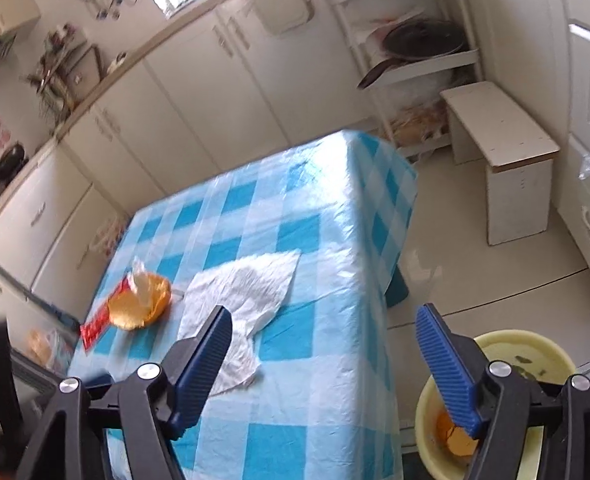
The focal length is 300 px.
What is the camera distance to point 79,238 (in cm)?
127.9

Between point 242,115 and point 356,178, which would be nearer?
point 356,178

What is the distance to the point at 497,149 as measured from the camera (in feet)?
1.597

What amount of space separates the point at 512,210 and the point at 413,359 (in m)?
0.403

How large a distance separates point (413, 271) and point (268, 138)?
0.817 metres

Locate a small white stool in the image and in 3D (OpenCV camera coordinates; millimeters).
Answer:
(506,160), at (400, -152, 459)

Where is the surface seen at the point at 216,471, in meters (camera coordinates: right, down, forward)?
(-0.073, 0.195, 0.194)

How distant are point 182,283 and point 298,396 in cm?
23.7

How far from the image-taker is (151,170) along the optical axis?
137.5 cm

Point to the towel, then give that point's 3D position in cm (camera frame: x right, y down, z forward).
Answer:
(236, 302), at (-6.3, 6.6, 31.3)

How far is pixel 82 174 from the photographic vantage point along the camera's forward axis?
1.362 m

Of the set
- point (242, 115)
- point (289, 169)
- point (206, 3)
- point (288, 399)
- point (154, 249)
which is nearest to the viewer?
point (288, 399)

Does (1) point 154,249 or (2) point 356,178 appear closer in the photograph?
(2) point 356,178

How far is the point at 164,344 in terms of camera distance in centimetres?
32.7

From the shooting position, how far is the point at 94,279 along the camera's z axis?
4.345ft

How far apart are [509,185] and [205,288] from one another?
60.0 centimetres

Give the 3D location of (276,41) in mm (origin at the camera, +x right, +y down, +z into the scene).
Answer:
(-81, -688, 890)

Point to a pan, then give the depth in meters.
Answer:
(418, 37), 0.713 meters

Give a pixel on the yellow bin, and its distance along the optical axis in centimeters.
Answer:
[545,356], 27.0 centimeters

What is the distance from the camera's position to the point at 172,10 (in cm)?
122.6

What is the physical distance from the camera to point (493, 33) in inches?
19.79
